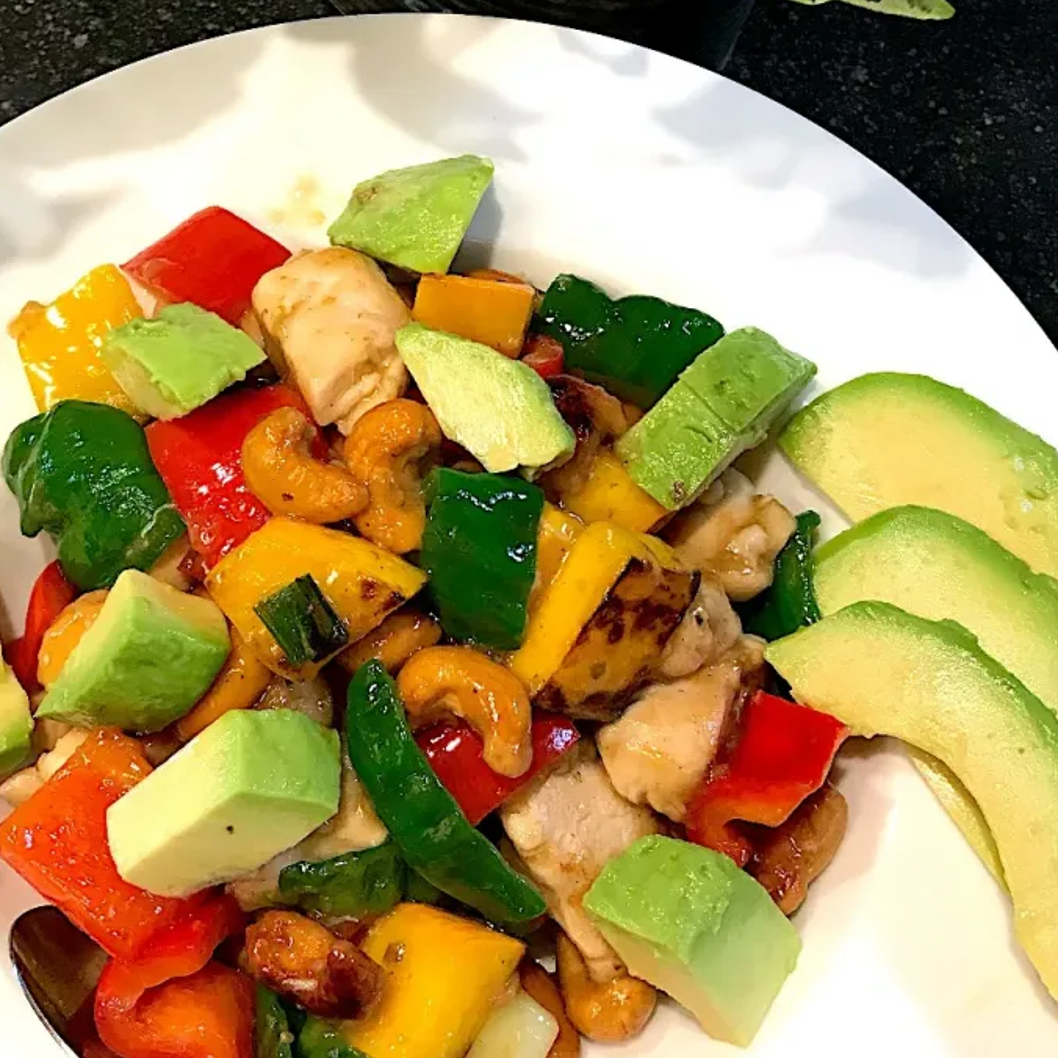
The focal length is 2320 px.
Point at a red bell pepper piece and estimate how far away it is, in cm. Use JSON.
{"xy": [83, 847], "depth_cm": 33.3}
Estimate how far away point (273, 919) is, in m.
0.342
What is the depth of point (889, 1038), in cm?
32.8
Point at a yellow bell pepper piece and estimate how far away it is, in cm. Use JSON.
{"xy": [320, 559], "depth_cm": 34.8}
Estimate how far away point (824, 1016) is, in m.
0.331
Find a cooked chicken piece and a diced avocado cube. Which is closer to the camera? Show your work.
Cooked chicken piece: pixel (575, 844), depth ≈ 35.1 cm
Diced avocado cube: pixel (227, 802), depth ≈ 31.5 cm
Depths: 31.5 < 35.1
Closer: diced avocado cube
